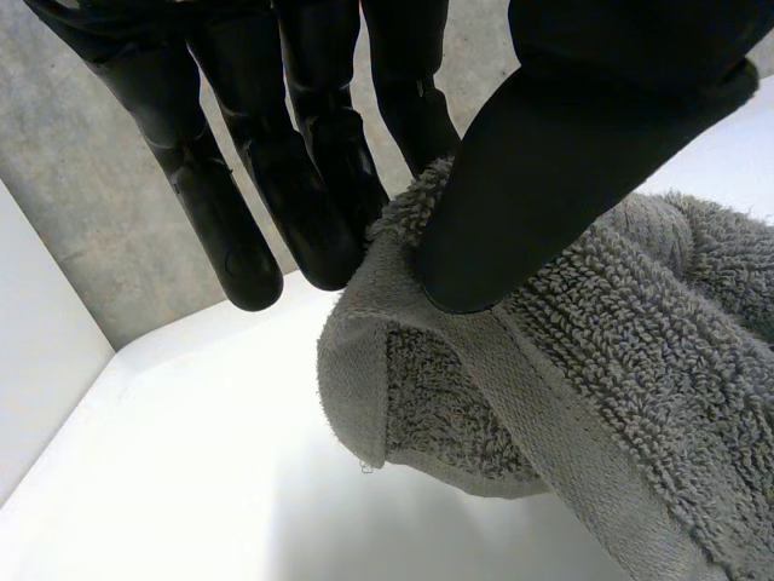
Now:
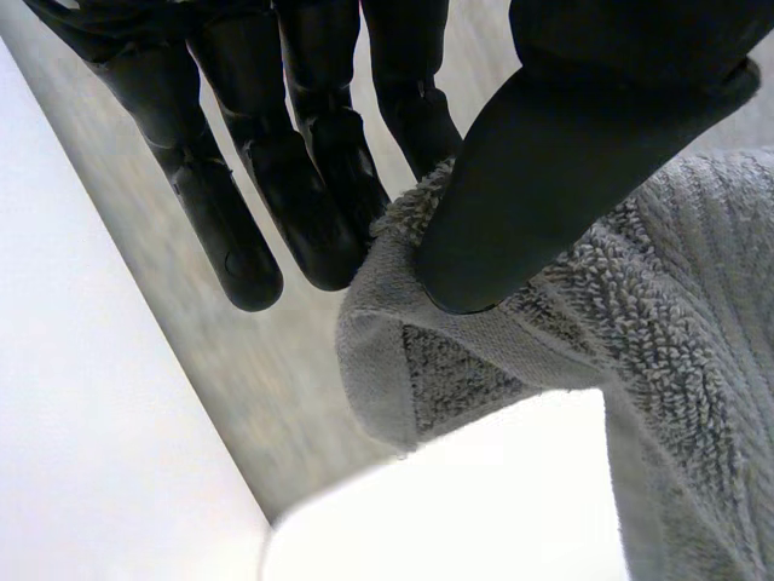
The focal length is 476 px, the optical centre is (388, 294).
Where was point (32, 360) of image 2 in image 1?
out of view
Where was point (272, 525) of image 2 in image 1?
[117, 351]
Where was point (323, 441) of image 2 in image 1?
[174, 265]
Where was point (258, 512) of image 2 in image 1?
[98, 335]
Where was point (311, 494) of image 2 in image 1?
[162, 322]
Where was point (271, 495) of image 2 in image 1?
[116, 321]
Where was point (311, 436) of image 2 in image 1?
[160, 259]
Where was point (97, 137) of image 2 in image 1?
out of view
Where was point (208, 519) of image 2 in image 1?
[17, 322]
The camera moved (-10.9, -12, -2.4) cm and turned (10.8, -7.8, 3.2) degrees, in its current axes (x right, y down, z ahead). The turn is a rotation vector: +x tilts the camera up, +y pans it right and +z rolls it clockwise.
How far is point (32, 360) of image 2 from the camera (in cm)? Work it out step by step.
In image 1: out of view, so can't triangulate
Depth by eye ≈ 42.6 cm
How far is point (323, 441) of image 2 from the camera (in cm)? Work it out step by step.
In image 1: (174, 265)
Lens distortion: small
Corrected for the turn = (174, 265) rotated by (-10.8, 7.8, -3.2) degrees = (248, 364)
Parallax in y = 364 - 441 = -77 px
Pixels from centre = 364 - 294 = 70 px
Depth = (focal length × move down - pixels from centre × move ahead) / parallax = (476 × (-12) - 70 × (-2.4)) / (-77) = (-5712 - (-168)) / (-77) = -5544 / (-77) = 72.0 cm
